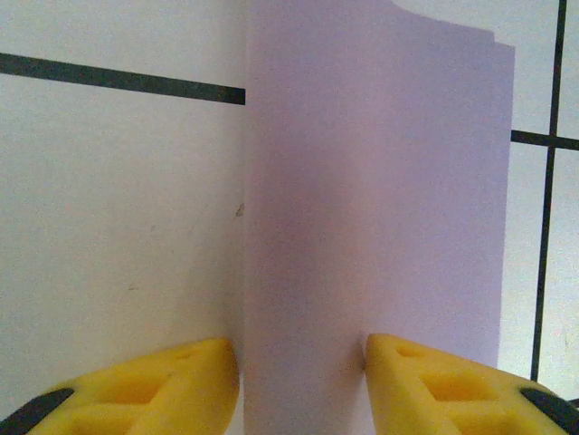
<question>If the camera pans right, will the strip drift toward the middle of the frame?
A) no B) yes</question>
<answer>A)</answer>
<question>If this photo were rotated a quarter turn clockwise, which part would the strip end up in, bottom or top?
A) top B) bottom</question>
<answer>A)</answer>
